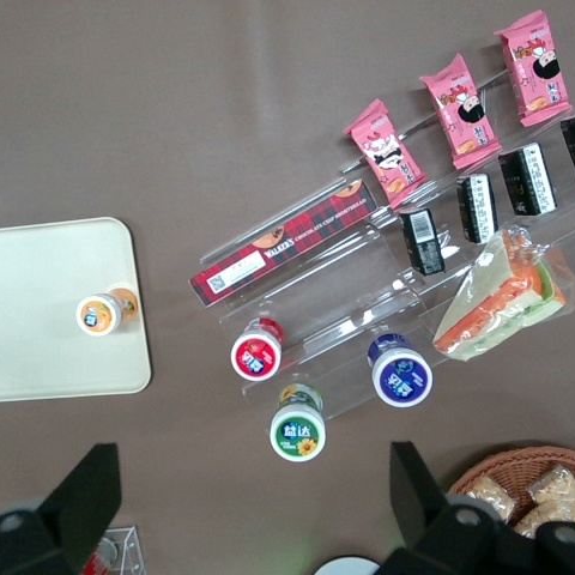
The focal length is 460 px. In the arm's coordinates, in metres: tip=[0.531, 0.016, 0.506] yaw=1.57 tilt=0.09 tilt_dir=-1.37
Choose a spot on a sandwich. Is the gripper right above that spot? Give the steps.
Sandwich: at (503, 300)
Spot straight below the gripper: (316, 272)
Gap right in the image ~ 0.177 m
Gap up in the image ~ -0.001 m
Image right, in the arm's axes = (cos(yaw), sin(yaw)) = (cos(1.57), sin(1.57)) = (0.001, 1.000)
Image up, in the arm's axes = (-sin(yaw), cos(yaw)) = (-1.000, 0.001)
Move = gap right * image right + gap up * image up = 0.177 * (0.001, 1.000) + (-0.001) * (-1.000, 0.001) = (0.001, 0.177) m
New position = tip + move = (0.531, 0.016) + (0.001, 0.177) = (0.532, 0.193) m
Length of the move = sqrt(0.001**2 + 0.177**2) = 0.177 m
Lined up (within 0.02 m)? 0.177 >= 0.02, so no
